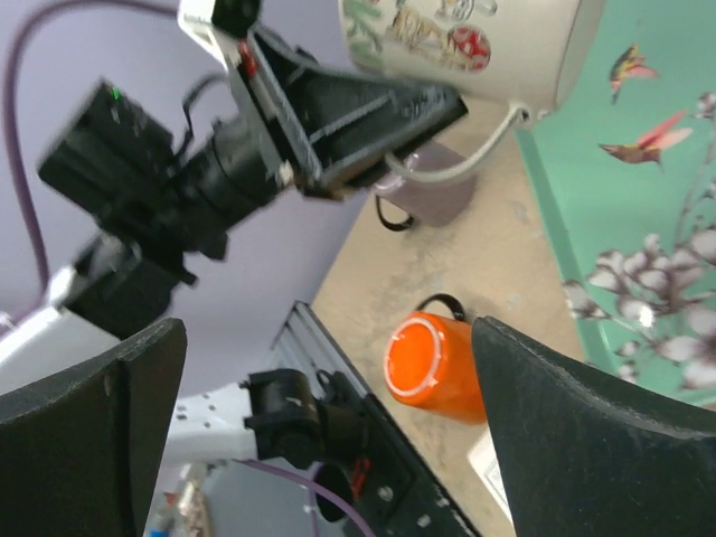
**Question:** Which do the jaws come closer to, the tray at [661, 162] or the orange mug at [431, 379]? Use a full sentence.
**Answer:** Between the tray at [661, 162] and the orange mug at [431, 379], the closer to the fingers is the orange mug.

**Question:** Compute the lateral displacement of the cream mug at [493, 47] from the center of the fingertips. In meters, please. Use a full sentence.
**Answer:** The off-center distance of the cream mug at [493, 47] from the gripper centerline is 0.071 metres right.

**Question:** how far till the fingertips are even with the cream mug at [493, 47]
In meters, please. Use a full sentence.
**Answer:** Moving straight along its axis, the tool tip reaches the level of the cream mug at [493, 47] after 0.127 metres.

